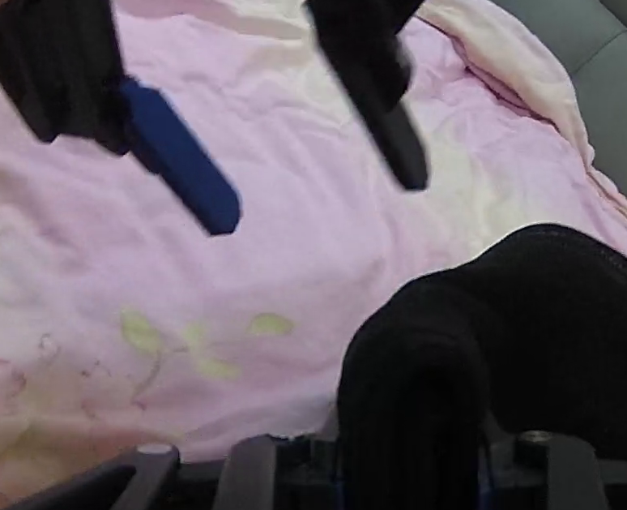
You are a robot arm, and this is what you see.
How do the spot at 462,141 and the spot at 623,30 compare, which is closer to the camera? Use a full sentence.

Between the spot at 462,141 and the spot at 623,30, the lens is nearest to the spot at 462,141.

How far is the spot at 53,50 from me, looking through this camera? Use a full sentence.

The distance from the camera to the spot at 53,50 is 13.5 centimeters.

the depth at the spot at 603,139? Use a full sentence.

The estimated depth of the spot at 603,139 from the camera is 99.7 centimeters.

